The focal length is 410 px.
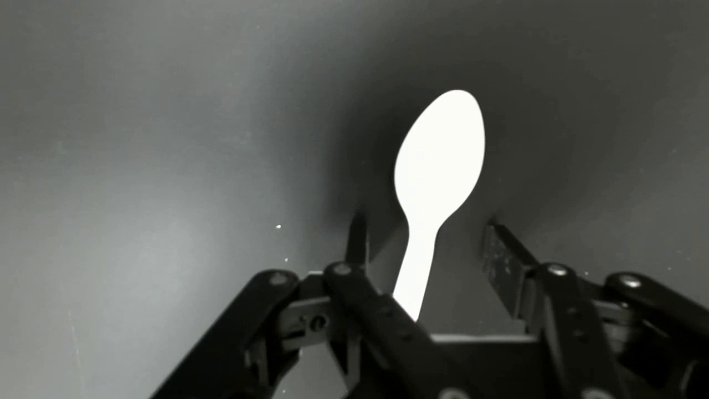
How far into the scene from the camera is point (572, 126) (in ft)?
0.513

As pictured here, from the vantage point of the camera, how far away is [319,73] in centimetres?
14.4

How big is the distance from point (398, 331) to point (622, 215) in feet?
0.439

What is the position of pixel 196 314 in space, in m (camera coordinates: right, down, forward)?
(-0.069, 0.049, 0.177)

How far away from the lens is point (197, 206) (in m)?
0.159

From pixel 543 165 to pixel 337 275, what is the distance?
0.096 m

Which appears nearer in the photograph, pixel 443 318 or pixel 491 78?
pixel 491 78

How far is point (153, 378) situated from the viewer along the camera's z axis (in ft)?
0.616

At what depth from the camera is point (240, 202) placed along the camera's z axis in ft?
0.523

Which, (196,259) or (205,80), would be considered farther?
(196,259)

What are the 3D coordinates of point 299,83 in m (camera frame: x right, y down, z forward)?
(-0.020, -0.042, 0.145)

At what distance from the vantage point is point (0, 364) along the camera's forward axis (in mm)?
180

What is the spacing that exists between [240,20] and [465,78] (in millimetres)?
81

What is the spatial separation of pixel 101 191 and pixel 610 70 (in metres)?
0.196

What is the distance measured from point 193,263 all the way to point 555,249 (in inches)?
6.05

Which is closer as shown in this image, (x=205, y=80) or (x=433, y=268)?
(x=205, y=80)

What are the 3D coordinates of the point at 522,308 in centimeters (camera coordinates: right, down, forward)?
(5.5, 3.6, 13.5)

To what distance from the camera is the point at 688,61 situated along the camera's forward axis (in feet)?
0.493

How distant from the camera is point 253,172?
15.6 centimetres

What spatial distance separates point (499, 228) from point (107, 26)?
157 mm

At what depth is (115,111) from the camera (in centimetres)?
14.5
